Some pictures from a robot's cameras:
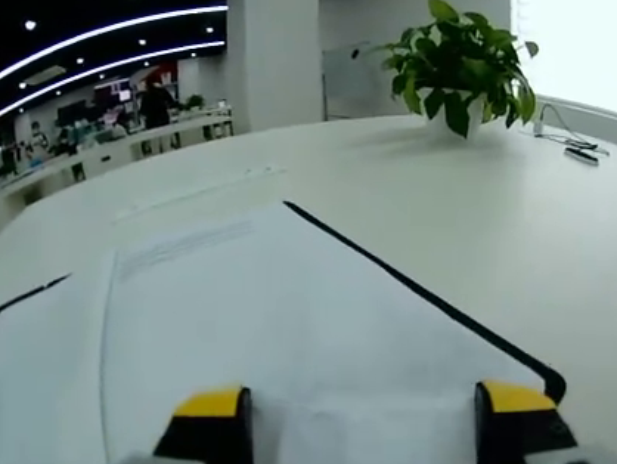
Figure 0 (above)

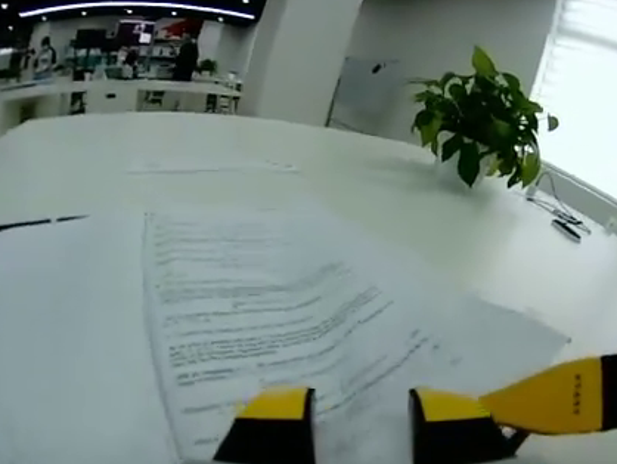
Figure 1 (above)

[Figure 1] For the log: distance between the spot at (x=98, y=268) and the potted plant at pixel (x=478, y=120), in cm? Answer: 74.3 cm
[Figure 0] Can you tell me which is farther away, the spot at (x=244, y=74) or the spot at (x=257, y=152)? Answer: the spot at (x=244, y=74)
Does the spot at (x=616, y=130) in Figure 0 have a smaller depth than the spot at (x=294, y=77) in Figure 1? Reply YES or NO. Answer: YES
